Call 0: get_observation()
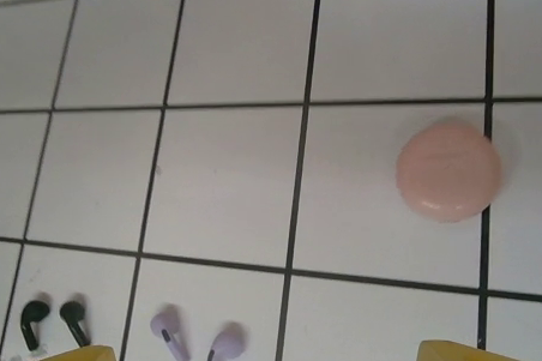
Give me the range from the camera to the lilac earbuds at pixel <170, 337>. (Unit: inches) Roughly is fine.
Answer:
11
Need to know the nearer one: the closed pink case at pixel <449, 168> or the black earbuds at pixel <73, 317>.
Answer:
closed pink case
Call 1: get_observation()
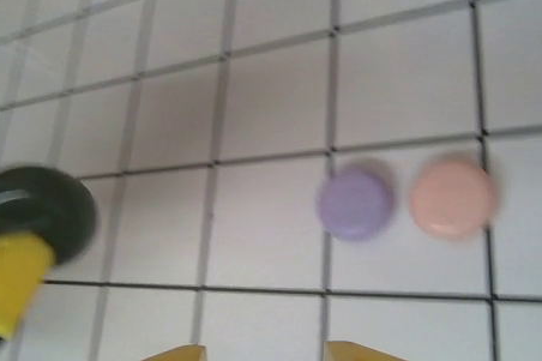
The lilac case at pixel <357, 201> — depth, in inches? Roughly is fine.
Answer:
12
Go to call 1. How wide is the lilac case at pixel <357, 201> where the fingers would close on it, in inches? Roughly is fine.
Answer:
2
